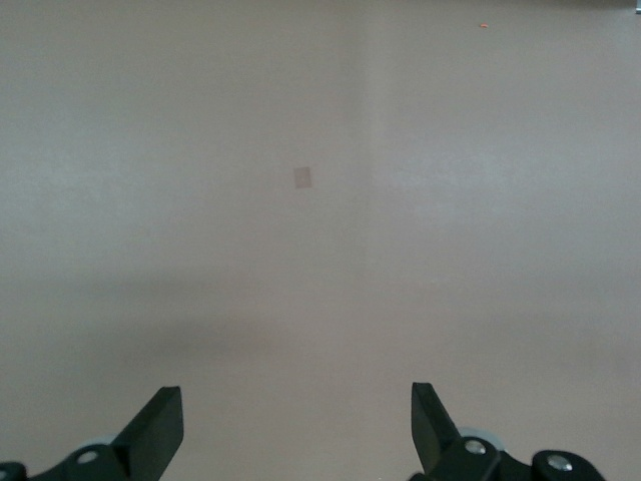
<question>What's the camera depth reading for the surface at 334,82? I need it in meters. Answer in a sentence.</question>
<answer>The range from the camera to the surface at 334,82 is 0.552 m.</answer>
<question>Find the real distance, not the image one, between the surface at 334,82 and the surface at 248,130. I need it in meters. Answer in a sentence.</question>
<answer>The real-world distance between the surface at 334,82 and the surface at 248,130 is approximately 0.140 m.</answer>
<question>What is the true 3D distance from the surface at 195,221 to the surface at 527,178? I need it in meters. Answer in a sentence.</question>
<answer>distance from the surface at 195,221 to the surface at 527,178 is roughly 0.491 m</answer>
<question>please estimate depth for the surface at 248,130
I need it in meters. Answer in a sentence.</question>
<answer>The camera depth at the surface at 248,130 is 0.552 m.</answer>
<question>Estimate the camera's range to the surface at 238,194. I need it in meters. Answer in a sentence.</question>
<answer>By my estimate, the surface at 238,194 is 0.558 m from the camera.</answer>
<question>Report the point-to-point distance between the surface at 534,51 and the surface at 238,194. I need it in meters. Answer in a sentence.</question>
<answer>As the crow flies, the surface at 534,51 to the surface at 238,194 is 0.478 m.</answer>
